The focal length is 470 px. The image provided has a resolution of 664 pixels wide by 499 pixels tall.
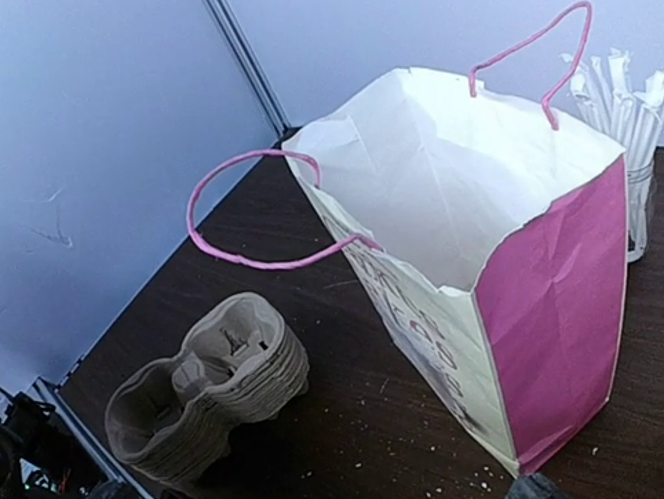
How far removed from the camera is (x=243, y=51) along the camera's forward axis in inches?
35.68

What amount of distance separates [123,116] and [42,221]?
23.3 centimetres

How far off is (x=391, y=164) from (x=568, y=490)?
0.312m

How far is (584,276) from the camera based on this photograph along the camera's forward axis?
0.224 m

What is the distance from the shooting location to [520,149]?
0.282m

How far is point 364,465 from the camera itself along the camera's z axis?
411 mm

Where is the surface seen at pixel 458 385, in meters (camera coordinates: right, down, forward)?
(0.081, 0.087, 0.285)

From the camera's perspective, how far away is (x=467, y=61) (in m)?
0.667

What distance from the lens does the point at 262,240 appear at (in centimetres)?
72.9

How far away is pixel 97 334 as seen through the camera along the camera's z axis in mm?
780

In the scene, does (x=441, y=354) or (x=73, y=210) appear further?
(x=73, y=210)

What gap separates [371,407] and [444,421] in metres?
0.078

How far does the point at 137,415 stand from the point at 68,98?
0.534m

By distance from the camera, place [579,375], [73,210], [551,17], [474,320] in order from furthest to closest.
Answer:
[73,210] → [551,17] → [579,375] → [474,320]

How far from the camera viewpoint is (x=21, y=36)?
1.882ft

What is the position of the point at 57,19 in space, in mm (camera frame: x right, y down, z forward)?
(-447, -380, 613)

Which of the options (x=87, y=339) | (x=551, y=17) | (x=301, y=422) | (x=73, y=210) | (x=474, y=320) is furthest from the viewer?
(x=87, y=339)

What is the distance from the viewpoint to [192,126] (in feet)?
2.854

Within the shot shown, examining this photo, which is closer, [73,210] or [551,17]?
[551,17]

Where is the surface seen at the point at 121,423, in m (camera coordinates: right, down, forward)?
(-0.214, 0.178, 0.423)

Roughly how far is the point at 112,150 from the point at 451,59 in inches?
23.26

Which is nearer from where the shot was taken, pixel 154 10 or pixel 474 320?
pixel 474 320

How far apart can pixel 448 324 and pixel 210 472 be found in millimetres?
372
